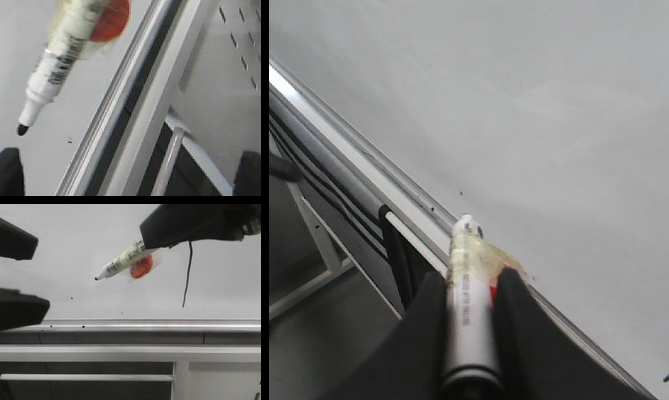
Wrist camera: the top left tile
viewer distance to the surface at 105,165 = 0.309 metres
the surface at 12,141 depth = 0.240 metres
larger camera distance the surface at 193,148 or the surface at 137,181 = the surface at 193,148
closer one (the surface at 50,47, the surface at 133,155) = the surface at 50,47
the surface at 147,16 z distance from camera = 0.335 metres
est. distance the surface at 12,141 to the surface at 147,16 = 0.148 metres
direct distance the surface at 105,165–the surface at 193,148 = 0.128 metres
